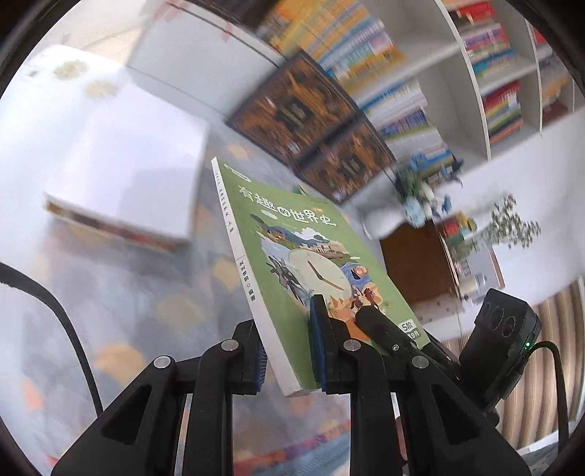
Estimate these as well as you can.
Now determine: the white box at (120, 164) or the spot at (448, 272), which is farther from the camera?
=> spot at (448, 272)
Calculate the distance from the spot at (204, 159) to the spot at (302, 85). [centimeters] Leave out the unit.
=> 25.2
Would you say the spot at (302, 85) lies more than 20 cm from where the camera is? Answer yes or no.
=> yes
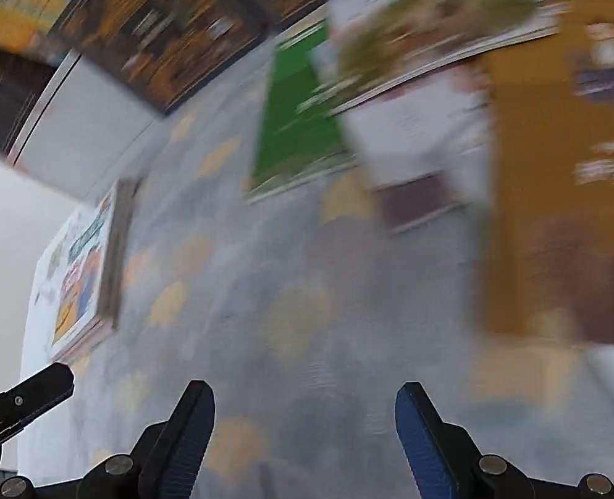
Now determine: the spot at (369, 113) or the spot at (273, 43), which is farther from the camera?
=> spot at (273, 43)
Calculate the distance from the spot at (150, 362) to the spot at (399, 29). [centimeters] Leave out the unit.
=> 35.9
Would you say the spot at (204, 126) lies more than 90 cm from where the camera is? Answer yes or no.
=> no
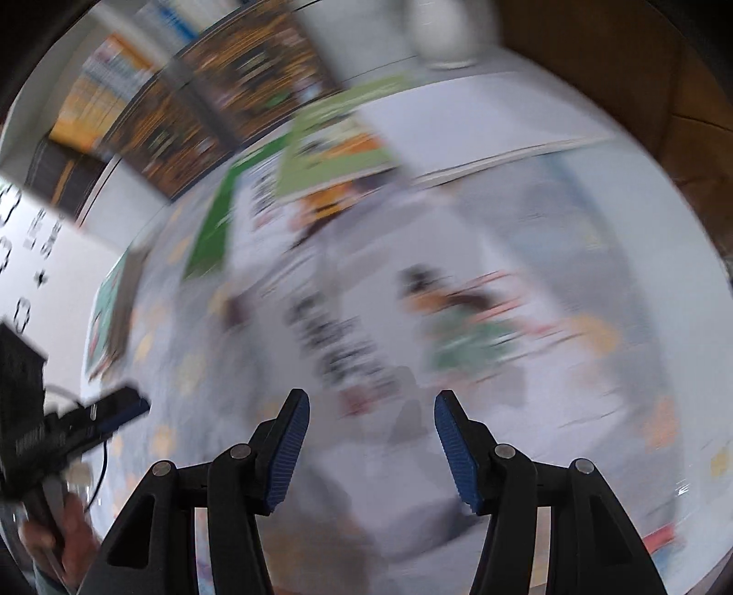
Now determine: the white picture book at (412, 330) or the green book at (215, 228), which is farther from the camera?
=> green book
Calculate the distance from the spot at (572, 394) to the white picture book at (412, 330). [centimeters] Leave out the unit.
=> 10.0
Would you say the spot at (464, 477) lies more than 11 cm from where the camera is? Answer yes or no.
=> no
